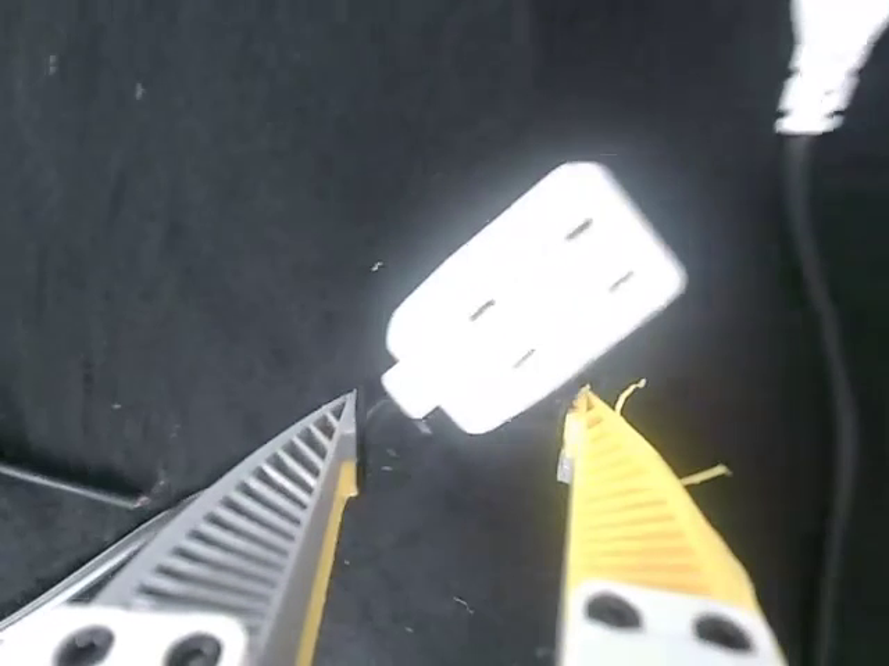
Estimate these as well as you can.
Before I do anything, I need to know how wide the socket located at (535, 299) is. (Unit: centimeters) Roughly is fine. 4 centimeters wide.
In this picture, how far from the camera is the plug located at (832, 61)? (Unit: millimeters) It's roughly 123 millimeters from the lens.
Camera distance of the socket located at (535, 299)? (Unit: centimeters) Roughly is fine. Estimated at 13 centimeters.
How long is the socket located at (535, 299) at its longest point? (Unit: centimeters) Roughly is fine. I'd put the socket located at (535, 299) at 7 centimeters.
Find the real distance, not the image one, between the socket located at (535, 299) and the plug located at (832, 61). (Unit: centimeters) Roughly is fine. Approximately 7 centimeters.
